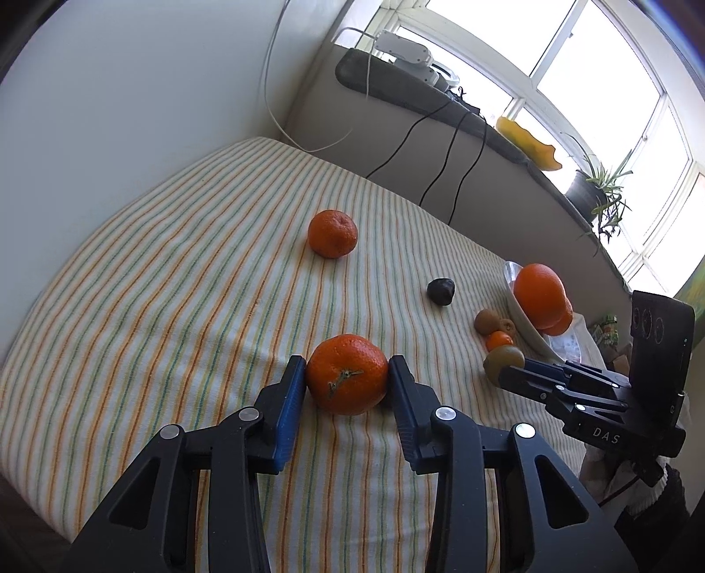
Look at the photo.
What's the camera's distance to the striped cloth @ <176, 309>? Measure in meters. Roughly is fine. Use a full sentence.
The distance between the lens and the striped cloth @ <176, 309> is 0.12 meters.
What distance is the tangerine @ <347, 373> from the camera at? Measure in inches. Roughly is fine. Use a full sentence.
The estimated depth of the tangerine @ <347, 373> from the camera is 4 inches.
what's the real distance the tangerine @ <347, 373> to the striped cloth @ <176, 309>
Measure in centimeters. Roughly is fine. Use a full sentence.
Measured in 3D, the distance from the tangerine @ <347, 373> to the striped cloth @ <176, 309> is 10 centimeters.
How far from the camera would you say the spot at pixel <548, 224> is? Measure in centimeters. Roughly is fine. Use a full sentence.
The spot at pixel <548, 224> appears at a camera distance of 52 centimeters.
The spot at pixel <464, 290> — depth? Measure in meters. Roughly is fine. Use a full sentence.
From where the picture was taken, the spot at pixel <464, 290> is about 0.28 meters away.
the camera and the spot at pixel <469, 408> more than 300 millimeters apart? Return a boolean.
False
